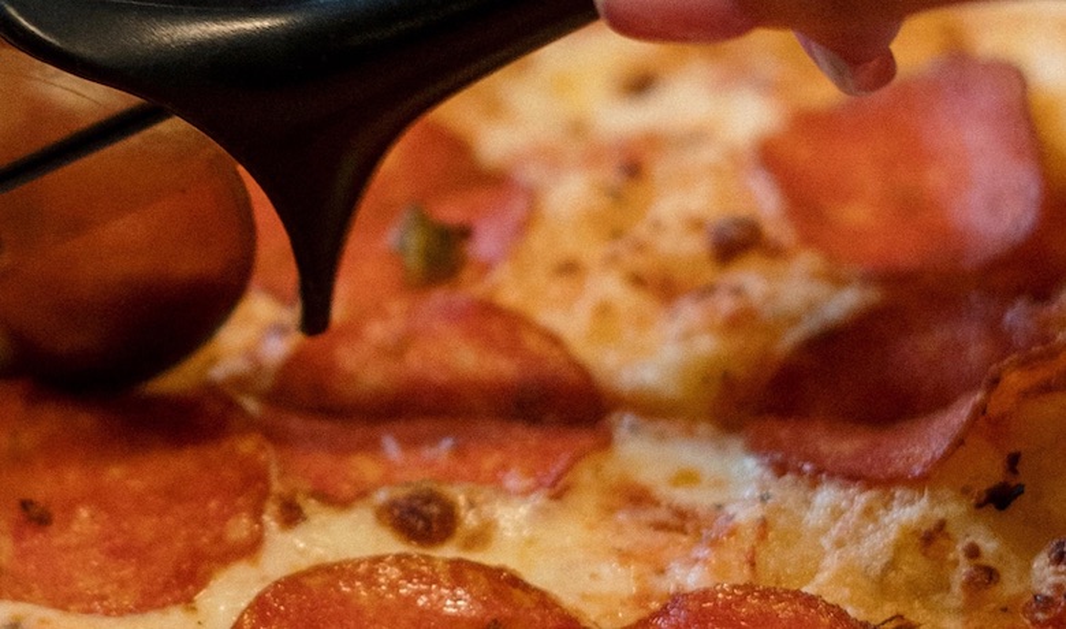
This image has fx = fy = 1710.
The z-distance from the camera to the pepperoni slice seen at [422, 453] is 20.7 centimeters.
Physically, the pepperoni slice seen at [422, 453] is about 4.0 centimeters in length.
